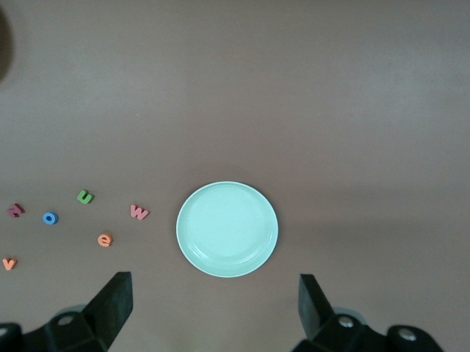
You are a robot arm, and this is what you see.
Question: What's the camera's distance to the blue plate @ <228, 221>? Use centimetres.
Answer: 57.2 centimetres

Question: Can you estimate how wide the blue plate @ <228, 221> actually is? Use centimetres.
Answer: 19.9 centimetres

